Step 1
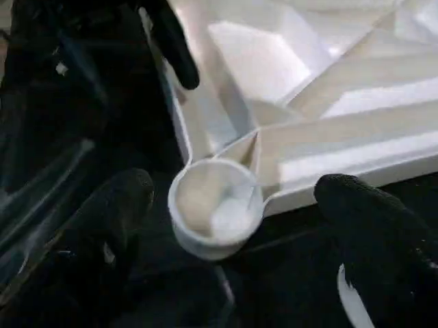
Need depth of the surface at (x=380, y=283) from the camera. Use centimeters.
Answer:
6.6 cm
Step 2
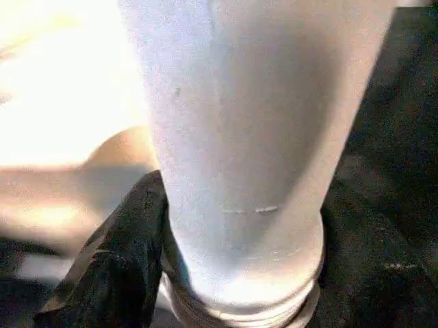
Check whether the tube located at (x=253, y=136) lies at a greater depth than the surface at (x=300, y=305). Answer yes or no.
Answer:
No
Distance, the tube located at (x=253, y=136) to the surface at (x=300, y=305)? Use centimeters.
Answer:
5.9 cm
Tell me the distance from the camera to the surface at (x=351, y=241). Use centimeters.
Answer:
6.9 cm
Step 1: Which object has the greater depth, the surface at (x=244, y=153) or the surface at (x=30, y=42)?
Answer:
The surface at (x=30, y=42)
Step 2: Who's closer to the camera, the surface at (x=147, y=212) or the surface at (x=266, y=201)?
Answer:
The surface at (x=266, y=201)
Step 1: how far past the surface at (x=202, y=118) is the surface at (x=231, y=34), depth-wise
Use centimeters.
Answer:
5.3 cm
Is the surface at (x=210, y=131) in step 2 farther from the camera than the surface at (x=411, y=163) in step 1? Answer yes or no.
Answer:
No
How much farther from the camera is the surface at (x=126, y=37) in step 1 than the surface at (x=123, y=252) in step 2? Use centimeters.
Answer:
22.2 cm
